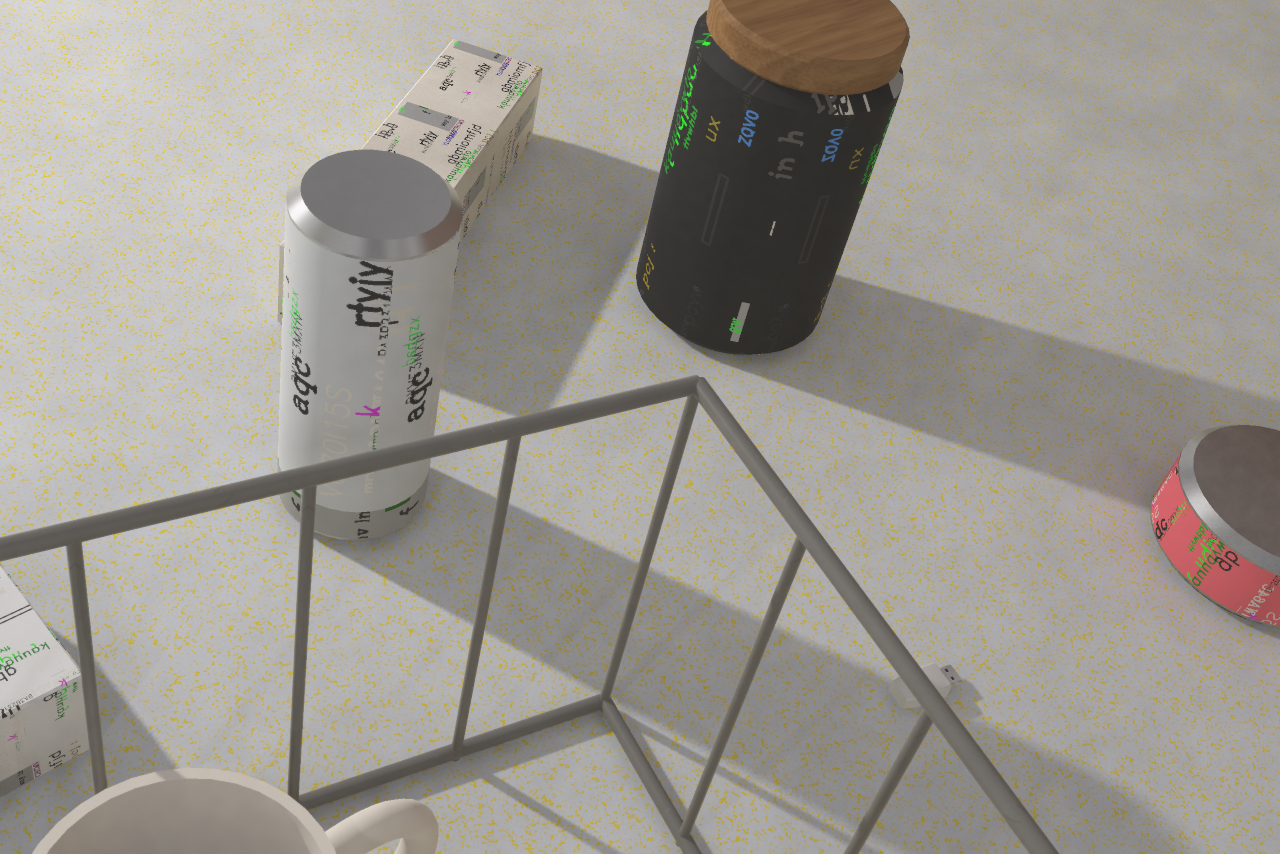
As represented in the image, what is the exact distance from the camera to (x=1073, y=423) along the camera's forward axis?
64.9 centimetres

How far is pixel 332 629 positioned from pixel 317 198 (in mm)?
146

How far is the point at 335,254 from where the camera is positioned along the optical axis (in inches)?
17.18

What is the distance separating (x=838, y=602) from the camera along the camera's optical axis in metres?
0.550

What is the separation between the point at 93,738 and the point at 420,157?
1.052 feet

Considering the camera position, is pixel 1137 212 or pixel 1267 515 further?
pixel 1137 212

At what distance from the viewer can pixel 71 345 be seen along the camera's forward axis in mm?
569

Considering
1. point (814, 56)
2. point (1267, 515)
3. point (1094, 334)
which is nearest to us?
point (814, 56)

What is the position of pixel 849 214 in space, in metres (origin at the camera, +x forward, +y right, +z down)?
(0.600, 0.084, -0.085)

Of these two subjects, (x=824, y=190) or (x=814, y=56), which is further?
(x=824, y=190)

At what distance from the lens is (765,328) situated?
0.623 m

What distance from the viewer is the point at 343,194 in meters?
0.448

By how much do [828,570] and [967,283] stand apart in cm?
38.4

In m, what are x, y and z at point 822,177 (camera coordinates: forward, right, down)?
(0.571, 0.070, -0.095)

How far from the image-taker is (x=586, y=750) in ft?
1.589

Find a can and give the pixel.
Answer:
(364,329)

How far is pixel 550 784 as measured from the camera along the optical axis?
47.3 centimetres

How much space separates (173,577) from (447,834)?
132 millimetres
